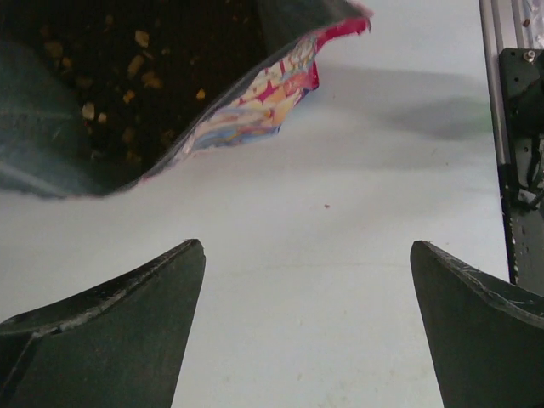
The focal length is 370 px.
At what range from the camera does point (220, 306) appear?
0.420 metres

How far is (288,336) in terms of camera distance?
15.94 inches

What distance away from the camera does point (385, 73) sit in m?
0.480

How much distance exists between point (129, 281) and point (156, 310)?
0.013 meters

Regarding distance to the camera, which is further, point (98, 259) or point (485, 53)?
point (485, 53)

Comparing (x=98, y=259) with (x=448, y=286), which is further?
(x=98, y=259)

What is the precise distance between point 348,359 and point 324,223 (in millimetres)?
154

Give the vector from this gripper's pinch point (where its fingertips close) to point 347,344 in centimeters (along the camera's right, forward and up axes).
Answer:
(7.1, 24.8, -13.8)

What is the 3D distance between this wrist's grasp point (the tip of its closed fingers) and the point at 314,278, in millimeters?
281

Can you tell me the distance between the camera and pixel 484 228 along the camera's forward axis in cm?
41.7

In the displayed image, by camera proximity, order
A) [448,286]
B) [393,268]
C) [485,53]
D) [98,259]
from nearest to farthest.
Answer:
1. [448,286]
2. [393,268]
3. [98,259]
4. [485,53]

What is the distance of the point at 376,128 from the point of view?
46.1cm

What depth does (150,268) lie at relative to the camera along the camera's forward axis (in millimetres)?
116

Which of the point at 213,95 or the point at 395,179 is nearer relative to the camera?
the point at 213,95

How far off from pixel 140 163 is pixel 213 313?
0.180 meters

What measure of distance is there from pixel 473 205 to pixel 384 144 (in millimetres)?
132

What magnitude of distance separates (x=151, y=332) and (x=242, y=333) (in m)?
0.322

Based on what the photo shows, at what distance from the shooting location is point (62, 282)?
0.442 meters

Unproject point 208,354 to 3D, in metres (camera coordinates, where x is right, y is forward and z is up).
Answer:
(-0.068, 0.407, -0.165)

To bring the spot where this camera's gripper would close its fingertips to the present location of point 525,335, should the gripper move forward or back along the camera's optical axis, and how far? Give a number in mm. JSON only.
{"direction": "back", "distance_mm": 84}

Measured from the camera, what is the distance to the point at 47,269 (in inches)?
17.58

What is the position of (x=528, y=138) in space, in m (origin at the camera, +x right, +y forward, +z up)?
(0.325, 0.430, 0.084)

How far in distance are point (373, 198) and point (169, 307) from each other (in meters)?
0.358

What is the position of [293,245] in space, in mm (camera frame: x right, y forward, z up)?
(26, 431, -49)

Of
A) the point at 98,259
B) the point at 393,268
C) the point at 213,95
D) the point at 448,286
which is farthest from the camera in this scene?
the point at 98,259

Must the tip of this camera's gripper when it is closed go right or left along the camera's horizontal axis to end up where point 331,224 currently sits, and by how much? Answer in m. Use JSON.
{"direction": "right", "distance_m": 0.058}

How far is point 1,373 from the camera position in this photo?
2.28 inches
